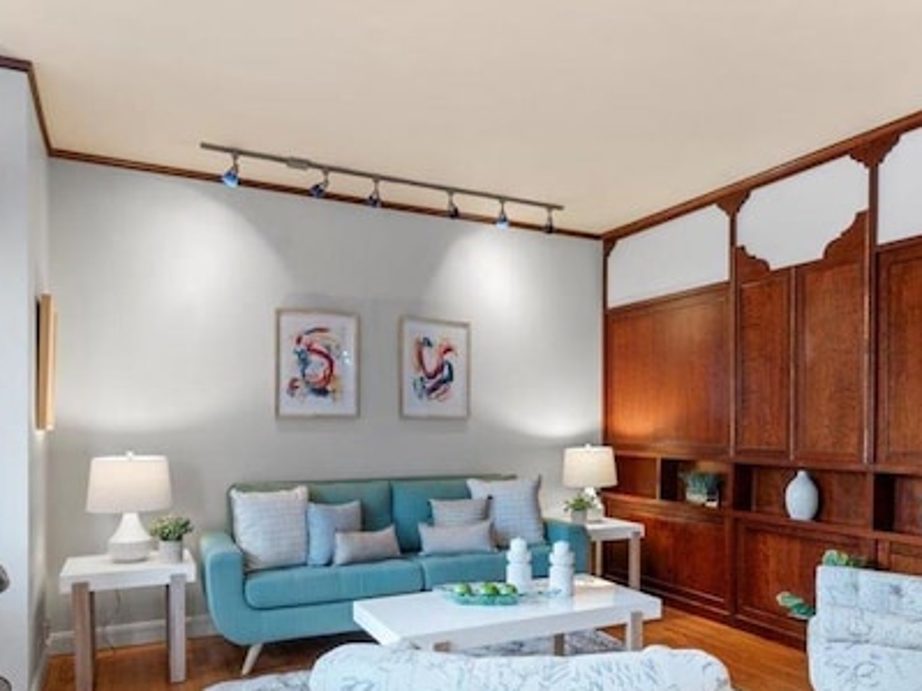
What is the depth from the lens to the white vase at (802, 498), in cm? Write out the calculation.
Edges: (802, 469), (802, 521)
Actual size parallel to the image plane ≈ 28.7 cm
Apparent size = 521 − 469 = 52 px
Focal length ≈ 730 px
Depth = focal length × actual size / apparent size = 730 × 28.7 / 52 = 402.9 cm
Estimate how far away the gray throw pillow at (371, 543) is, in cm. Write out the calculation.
Edges: (332, 552), (398, 544)
Actual size parallel to the image plane ≈ 36.5 cm
Apparent size = √((398 − 332)² + (552 − 544)²) = 66 px
Depth = focal length × actual size / apparent size = 730 × 36.5 / 66 = 403.7 cm
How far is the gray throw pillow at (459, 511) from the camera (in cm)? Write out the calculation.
Edges: (430, 512), (488, 510)
Actual size parallel to the image plane ≈ 35.6 cm
Apparent size = √((488 − 430)² + (512 − 510)²) = 58 px
Depth = focal length × actual size / apparent size = 730 × 35.6 / 58 = 448.1 cm
